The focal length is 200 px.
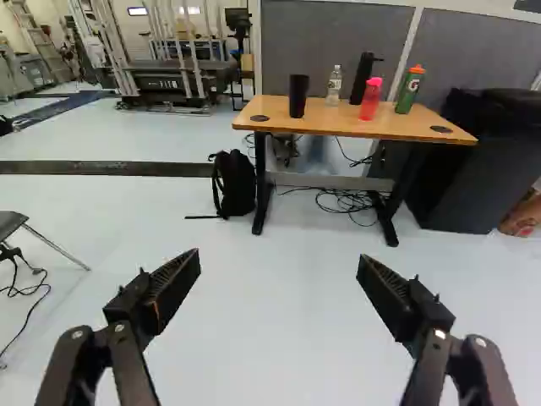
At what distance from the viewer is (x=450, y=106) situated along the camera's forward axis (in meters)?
1.198

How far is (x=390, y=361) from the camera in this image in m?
0.797

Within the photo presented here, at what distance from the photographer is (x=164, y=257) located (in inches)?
45.57

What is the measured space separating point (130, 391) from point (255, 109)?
1.120m

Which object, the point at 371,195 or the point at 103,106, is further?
the point at 103,106

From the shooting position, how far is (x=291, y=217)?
143.1cm

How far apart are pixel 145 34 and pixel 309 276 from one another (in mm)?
7928

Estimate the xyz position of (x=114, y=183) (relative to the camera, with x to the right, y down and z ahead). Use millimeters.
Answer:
(-1405, -235, 1715)

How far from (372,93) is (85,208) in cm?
198.9

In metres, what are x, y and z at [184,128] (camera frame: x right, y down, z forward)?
(-1.269, -1.115, 2.727)

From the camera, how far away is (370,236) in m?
1.304

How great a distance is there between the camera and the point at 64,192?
1.611m

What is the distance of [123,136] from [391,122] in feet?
9.670

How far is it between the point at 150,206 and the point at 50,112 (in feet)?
12.340

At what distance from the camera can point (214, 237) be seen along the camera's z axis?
4.180 feet

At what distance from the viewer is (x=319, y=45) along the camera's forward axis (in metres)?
1.142

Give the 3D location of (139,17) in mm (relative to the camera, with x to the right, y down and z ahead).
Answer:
(-3819, -5313, 5327)

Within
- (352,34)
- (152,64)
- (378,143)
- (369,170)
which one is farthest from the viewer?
(152,64)

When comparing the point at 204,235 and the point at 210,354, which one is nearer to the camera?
the point at 210,354

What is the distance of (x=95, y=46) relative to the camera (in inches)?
190.99

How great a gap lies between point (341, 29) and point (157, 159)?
1.905m

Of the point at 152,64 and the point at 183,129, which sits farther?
the point at 152,64

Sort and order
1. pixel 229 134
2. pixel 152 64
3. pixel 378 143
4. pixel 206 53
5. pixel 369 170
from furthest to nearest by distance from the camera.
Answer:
pixel 206 53 > pixel 152 64 > pixel 229 134 > pixel 369 170 > pixel 378 143
